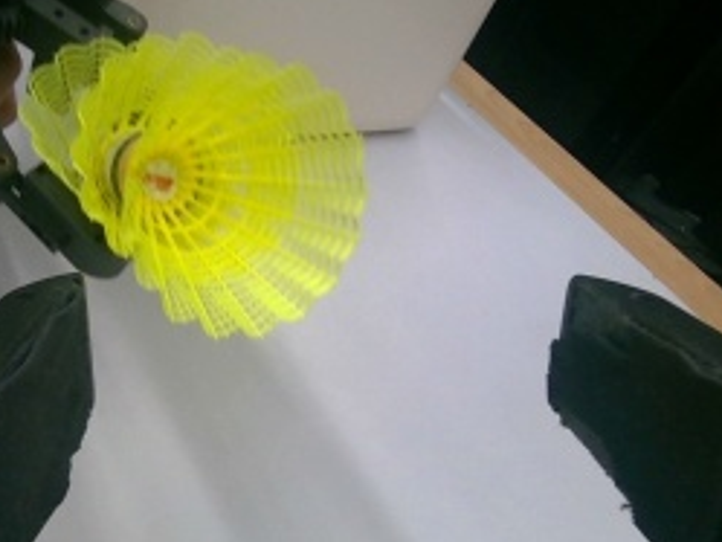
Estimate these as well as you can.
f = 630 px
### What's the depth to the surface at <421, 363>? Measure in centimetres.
That's 31.7 cm.

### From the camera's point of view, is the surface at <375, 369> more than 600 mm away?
No.

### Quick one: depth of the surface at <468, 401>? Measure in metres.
Depth: 0.312 m.

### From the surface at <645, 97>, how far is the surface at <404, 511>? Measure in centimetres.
I get 145.4 cm.

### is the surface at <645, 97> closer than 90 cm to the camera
No.

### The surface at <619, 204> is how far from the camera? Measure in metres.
Maybe 0.555 m.

